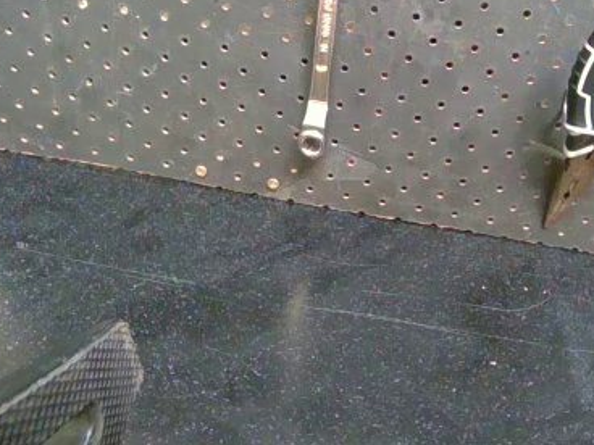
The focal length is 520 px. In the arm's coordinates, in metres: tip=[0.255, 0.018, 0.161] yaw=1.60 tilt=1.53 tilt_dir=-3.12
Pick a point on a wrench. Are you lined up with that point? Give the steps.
Wrench: at (325, 15)
Going straight down, the gripper lands: below the image
Error right in the image ≈ -0.046 m
Error up in the image ≈ 0.243 m
Image right, in the arm's axes = (cos(yaw), sin(yaw)) = (cos(1.60), sin(1.60)) = (-0.029, 1.000)
Image up, in the arm's axes = (-sin(yaw), cos(yaw)) = (-1.000, -0.029)
Move = error right * image right + error up * image up = -0.046 * (-0.029, 1.000) + 0.243 * (-1.000, -0.029) = (-0.242, -0.053) m
New position = tip + move = (0.255, 0.018) + (-0.242, -0.053) = (0.013, -0.035) m
Distance to move = sqrt((-0.242)^2 + (-0.053)^2) = 0.248 m
Lined up (within 0.02 m)? 0.248 >= 0.02, so no
